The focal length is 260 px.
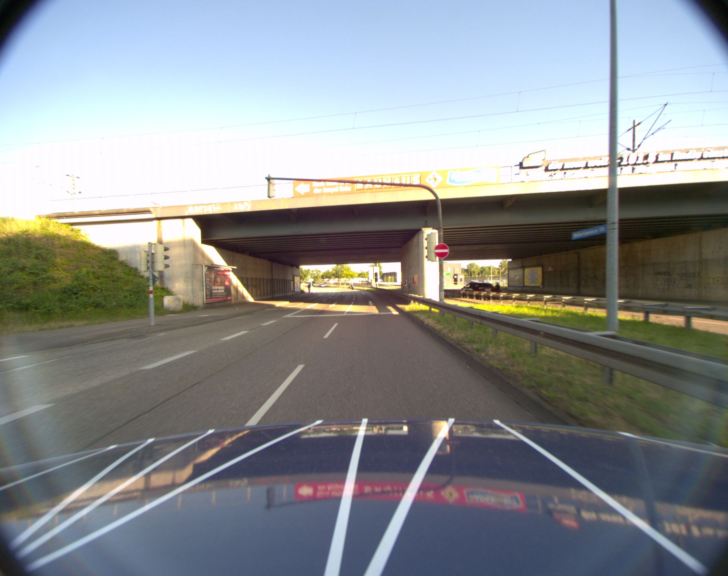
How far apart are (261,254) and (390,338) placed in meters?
24.0

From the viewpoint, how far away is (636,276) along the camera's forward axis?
21.7 meters

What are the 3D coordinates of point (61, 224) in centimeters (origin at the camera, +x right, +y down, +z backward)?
(-2098, -455, -1763)

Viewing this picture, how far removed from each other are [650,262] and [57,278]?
3998cm

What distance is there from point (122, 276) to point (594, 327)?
22.9m

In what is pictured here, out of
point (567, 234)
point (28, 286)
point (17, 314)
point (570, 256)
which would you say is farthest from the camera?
point (570, 256)

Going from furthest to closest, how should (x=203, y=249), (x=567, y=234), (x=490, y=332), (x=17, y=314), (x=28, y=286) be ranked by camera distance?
(x=567, y=234) → (x=203, y=249) → (x=28, y=286) → (x=17, y=314) → (x=490, y=332)

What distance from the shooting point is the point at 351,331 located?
966 cm

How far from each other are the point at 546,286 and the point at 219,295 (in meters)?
36.5

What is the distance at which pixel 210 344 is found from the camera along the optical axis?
7986 millimetres

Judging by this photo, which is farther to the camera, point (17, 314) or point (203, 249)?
point (203, 249)

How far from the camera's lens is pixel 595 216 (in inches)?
606

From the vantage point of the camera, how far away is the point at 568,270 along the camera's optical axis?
2891 centimetres

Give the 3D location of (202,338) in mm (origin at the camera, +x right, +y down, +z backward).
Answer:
(-5796, 1700, -9118)

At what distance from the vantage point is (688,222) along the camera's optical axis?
1643cm

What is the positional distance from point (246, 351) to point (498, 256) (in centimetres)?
3647

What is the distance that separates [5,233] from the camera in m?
14.6

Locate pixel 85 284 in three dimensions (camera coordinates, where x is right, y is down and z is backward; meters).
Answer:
(-14.52, -0.33, -13.24)

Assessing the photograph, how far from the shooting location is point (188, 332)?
1075cm

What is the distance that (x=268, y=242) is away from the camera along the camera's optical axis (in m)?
20.3

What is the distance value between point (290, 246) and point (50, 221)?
15845mm

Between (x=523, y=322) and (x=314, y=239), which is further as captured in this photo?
(x=314, y=239)

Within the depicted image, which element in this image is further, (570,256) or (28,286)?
(570,256)
